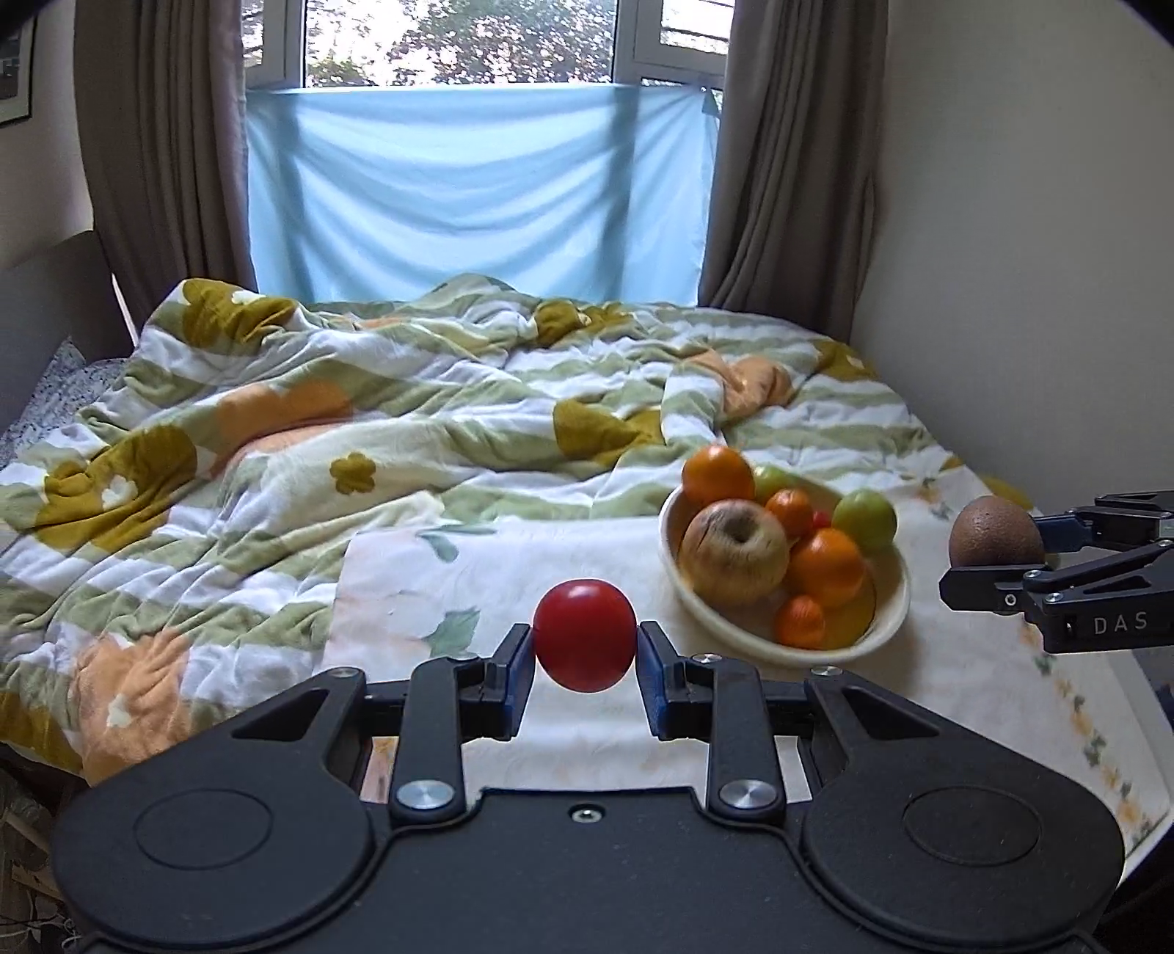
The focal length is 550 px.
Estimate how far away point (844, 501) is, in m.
0.380
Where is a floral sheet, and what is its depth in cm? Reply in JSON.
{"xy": [441, 586], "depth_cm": 36.9}
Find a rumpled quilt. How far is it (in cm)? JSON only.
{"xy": [331, 395], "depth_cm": 79.2}
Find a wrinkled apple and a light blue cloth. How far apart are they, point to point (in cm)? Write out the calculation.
Wrinkled apple: at (732, 551), depth: about 33.0 cm
Light blue cloth: at (477, 199), depth: about 126.5 cm
Difference across the image: about 93.7 cm
Depth difference = 126.5 - 33.0 = 93.5 cm
Total distance = sqrt(difference across the image^2 + depth difference^2) = sqrt(93.7^2 + 93.5^2) = 132.4 cm
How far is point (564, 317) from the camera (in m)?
1.145
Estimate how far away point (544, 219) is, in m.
1.333
